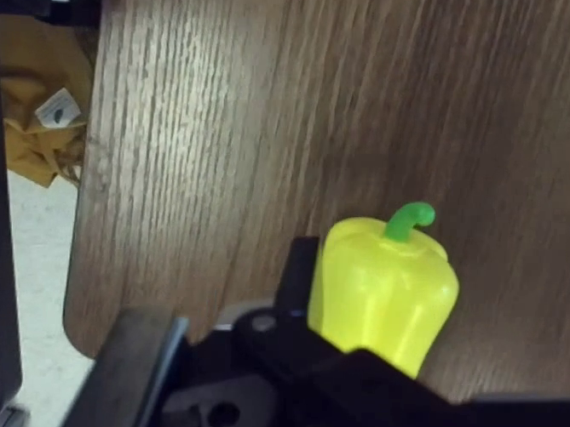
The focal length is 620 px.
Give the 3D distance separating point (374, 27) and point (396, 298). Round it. 9 cm.
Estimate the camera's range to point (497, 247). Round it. 23 cm.
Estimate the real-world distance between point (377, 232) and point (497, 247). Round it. 5 cm.
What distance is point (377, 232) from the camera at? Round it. 20 cm.
